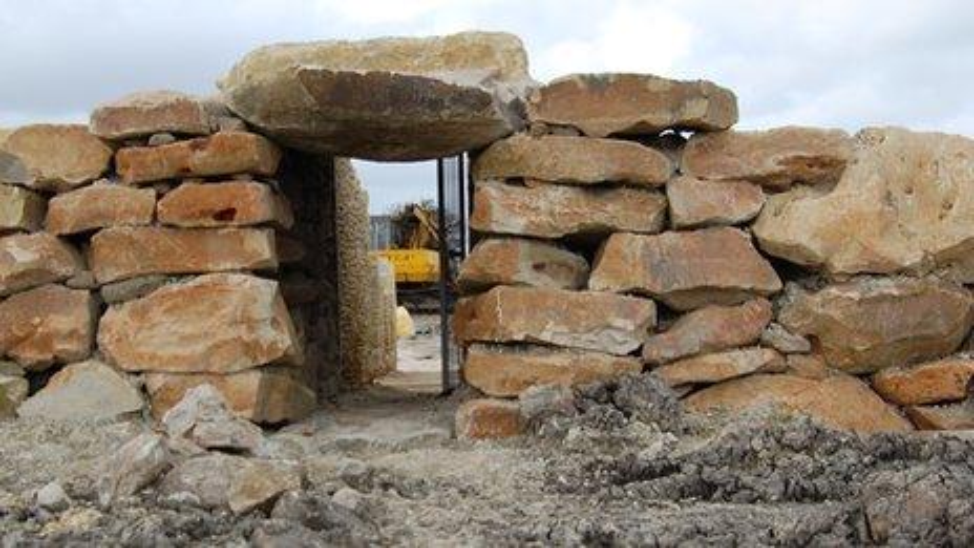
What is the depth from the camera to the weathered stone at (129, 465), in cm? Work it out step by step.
Opposite edges: (96, 491), (167, 444)
Actual size across the line of sight ~ 23.5 cm
Size in the image = sqrt((167 - 96)**2 + (491 - 444)**2) = 85 px
Focal length ~ 1220 px
Distance from the camera = focal length * actual size / size in the image = 1220 * 23.5 / 85 = 337.3 cm
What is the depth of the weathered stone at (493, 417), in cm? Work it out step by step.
Opposite edges: (453, 424), (523, 418)
Actual size across the line of sight ~ 26.2 cm
Size in the image = sqrt((523 - 453)**2 + (424 - 418)**2) = 70 px
Distance from the camera = focal length * actual size / size in the image = 1220 * 26.2 / 70 = 456.6 cm
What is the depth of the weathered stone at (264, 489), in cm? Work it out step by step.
Opposite edges: (226, 504), (299, 467)
Actual size across the line of sight ~ 21.6 cm
Size in the image = sqrt((299 - 226)**2 + (504 - 467)**2) = 82 px
Distance from the camera = focal length * actual size / size in the image = 1220 * 21.6 / 82 = 321.4 cm
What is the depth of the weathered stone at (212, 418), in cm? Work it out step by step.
Opposite edges: (184, 392), (252, 452)
Actual size across the line of sight ~ 27.5 cm
Size in the image = sqrt((252 - 184)**2 + (452 - 392)**2) = 91 px
Distance from the camera = focal length * actual size / size in the image = 1220 * 27.5 / 91 = 368.7 cm
